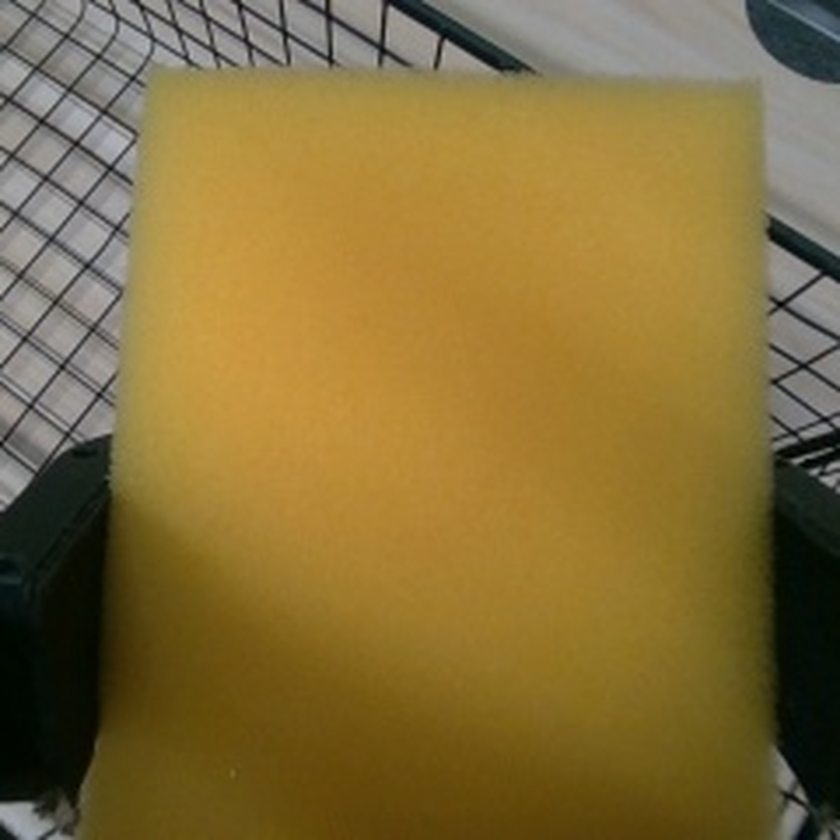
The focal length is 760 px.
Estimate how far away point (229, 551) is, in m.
0.070
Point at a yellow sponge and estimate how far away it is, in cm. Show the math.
Pixel: (439, 537)
Opposite edges: (113, 456), (768, 456)
Size in pixels = 768 − 113 = 655 px
Real size ≈ 6.1 cm
Distance from the camera = focal length × real size / size in pixels = 760 × 6.1 / 655 = 7.1 cm
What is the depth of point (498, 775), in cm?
6.9
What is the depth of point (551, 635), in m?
0.069
